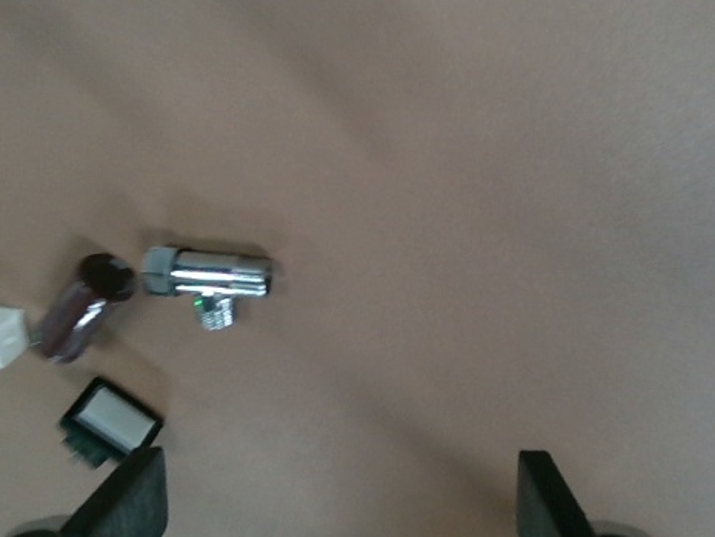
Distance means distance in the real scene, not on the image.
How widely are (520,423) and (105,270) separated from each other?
0.233 meters

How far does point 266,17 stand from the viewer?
236mm

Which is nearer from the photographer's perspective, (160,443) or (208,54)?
(208,54)

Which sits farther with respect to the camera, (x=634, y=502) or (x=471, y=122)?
(x=634, y=502)

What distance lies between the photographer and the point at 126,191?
0.950ft

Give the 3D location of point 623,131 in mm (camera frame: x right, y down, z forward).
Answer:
(108, -55, 235)

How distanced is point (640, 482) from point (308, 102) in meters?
0.278

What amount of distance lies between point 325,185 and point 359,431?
0.155 m

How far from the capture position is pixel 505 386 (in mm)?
314

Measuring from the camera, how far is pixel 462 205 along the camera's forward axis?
0.865ft

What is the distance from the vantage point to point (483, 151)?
0.818 ft

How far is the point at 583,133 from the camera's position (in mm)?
238

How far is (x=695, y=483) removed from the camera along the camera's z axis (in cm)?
32.8

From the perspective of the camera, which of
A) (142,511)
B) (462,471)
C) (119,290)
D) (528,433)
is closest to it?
(142,511)

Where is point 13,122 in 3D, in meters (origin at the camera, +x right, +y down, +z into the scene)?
(-0.160, -0.068, 0.280)

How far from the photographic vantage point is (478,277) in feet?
0.925

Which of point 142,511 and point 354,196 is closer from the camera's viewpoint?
point 142,511

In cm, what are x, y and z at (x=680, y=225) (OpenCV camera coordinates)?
(14.0, -1.9, 25.2)

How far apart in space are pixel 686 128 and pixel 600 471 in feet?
0.660

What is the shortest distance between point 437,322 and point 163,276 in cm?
13.5

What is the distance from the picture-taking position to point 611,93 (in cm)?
22.8

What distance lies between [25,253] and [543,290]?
0.879 feet

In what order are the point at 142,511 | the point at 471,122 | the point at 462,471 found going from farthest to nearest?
1. the point at 462,471
2. the point at 471,122
3. the point at 142,511
